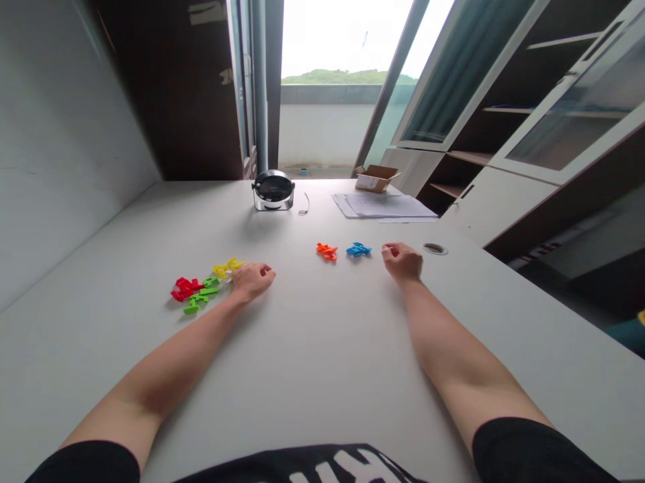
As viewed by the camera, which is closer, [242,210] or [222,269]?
[222,269]

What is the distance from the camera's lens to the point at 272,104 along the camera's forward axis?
5.176 feet

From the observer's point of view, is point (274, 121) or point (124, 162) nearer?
point (124, 162)

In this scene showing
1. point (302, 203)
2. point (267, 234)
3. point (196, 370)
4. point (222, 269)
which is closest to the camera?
point (196, 370)

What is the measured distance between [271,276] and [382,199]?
725 millimetres

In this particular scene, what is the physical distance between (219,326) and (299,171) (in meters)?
3.101

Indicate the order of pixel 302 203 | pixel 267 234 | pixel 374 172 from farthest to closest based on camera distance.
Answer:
pixel 374 172 → pixel 302 203 → pixel 267 234

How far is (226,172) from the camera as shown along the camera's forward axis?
0.999 m

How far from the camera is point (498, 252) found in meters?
1.758

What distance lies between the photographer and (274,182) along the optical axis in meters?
0.703

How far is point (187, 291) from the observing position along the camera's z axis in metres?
0.413

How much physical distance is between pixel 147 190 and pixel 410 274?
3.780 feet

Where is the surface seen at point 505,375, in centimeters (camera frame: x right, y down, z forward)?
(23.2, 23.6, 35.1)

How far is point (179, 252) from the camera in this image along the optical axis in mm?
504

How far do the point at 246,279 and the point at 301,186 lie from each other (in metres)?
0.769

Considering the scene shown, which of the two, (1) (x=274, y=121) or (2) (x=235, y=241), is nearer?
(2) (x=235, y=241)

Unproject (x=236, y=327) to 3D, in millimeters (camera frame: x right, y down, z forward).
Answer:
(-155, 209, 355)

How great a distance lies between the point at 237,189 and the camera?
951 mm

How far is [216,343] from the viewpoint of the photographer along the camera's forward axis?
0.314 meters

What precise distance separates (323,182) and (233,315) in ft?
3.175

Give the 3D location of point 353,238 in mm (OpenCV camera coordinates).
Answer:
(87, -13, 698)

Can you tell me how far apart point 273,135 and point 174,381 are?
2.144 meters

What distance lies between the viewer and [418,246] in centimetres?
73.1
